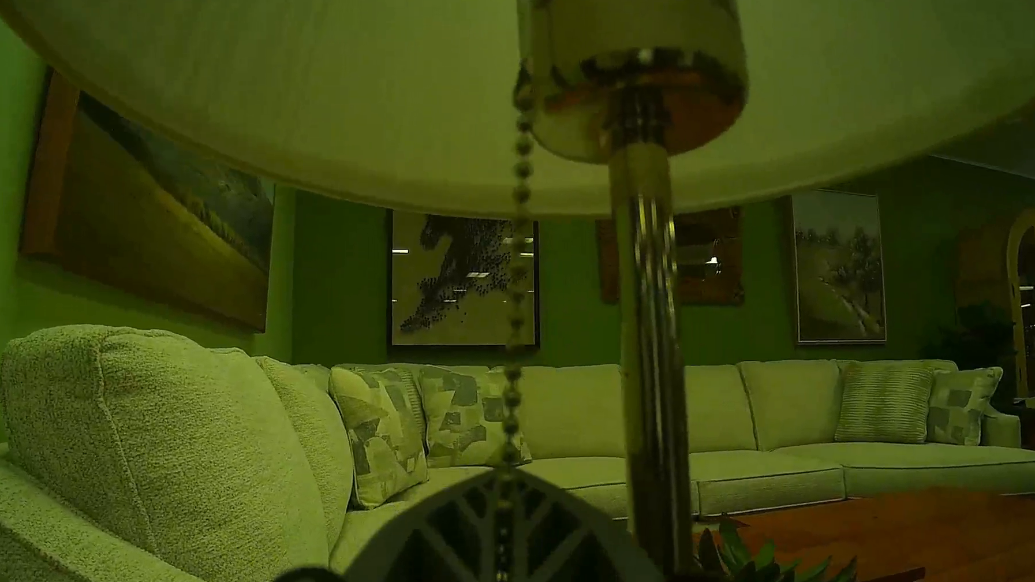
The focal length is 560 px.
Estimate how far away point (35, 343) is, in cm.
48.1
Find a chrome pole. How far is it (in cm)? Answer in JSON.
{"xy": [652, 371], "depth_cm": 10.5}
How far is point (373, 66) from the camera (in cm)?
17.2
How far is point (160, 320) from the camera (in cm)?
115.4
